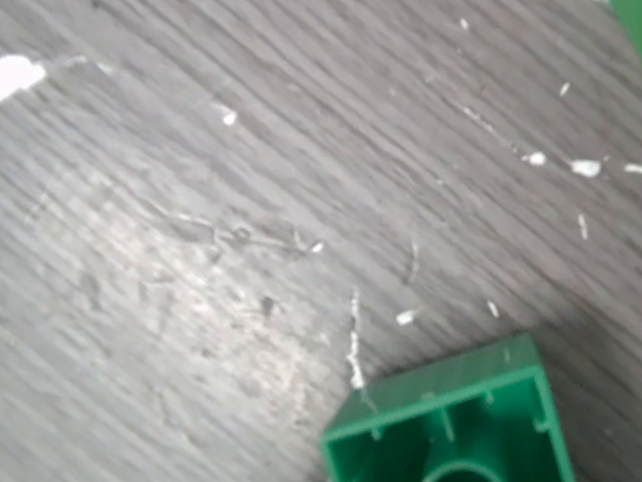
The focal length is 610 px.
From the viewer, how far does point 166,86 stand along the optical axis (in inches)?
4.34

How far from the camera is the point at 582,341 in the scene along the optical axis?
0.093 meters

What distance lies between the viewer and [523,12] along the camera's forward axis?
0.301ft

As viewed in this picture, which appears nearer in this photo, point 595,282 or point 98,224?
point 595,282

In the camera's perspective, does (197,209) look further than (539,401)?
Yes

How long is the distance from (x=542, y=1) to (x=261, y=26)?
46mm

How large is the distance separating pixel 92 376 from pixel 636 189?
0.096 m

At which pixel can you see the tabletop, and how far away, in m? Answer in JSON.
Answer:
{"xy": [198, 258], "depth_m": 0.111}

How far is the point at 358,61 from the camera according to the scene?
0.100 metres

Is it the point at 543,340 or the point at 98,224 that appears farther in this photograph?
the point at 98,224

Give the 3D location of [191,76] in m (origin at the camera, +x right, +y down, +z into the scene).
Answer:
(-0.020, -0.025, 0.109)

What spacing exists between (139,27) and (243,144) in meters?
0.025

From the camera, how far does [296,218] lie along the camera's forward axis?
0.346ft

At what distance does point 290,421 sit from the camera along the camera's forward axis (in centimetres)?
10.8

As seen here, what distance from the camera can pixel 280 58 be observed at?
0.341 feet

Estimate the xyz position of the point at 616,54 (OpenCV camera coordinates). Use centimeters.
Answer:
(4.6, -2.8, 8.8)

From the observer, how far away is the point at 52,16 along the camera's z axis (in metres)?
0.115
